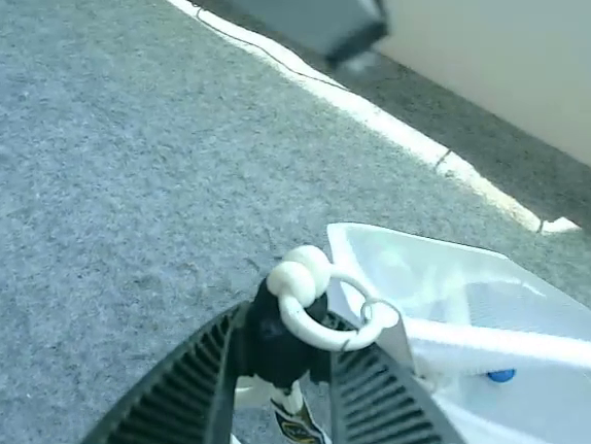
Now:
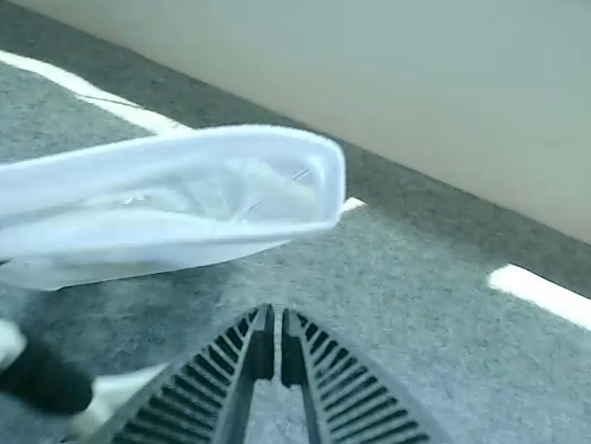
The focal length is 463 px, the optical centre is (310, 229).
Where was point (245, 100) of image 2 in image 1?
[448, 93]
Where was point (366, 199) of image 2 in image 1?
[581, 222]
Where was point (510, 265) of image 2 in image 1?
out of view
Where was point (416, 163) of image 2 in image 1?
out of view
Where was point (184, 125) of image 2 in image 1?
[383, 112]
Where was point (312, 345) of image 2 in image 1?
on the gripper
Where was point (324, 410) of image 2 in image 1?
on the gripper
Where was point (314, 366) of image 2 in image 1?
on the gripper
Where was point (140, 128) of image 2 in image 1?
[340, 111]
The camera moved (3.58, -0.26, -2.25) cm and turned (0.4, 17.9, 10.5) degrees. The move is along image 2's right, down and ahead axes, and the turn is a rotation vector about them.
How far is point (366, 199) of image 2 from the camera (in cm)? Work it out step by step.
Same point in image 1: (581, 222)
Lens distortion: small
With the camera's turn undone = (581, 222) rotated by (-0.4, -17.9, -10.5) degrees = (408, 195)
Parallax in x = 408 - 366 = 42 px
Pixels from centre = 408 - 310 = 98 px
Depth = (focal length * move right - pixels from centre * move ahead) / parallax = (463 * 3.58 - 98 * (-2.25)) / 42 = (1657.54 - (-220.5)) / 42 = 1878.04 / 42 = 44.7 cm
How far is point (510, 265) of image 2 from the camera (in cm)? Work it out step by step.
Same point in image 1: out of view, so can't triangulate
Depth by eye ≈ 43.9 cm
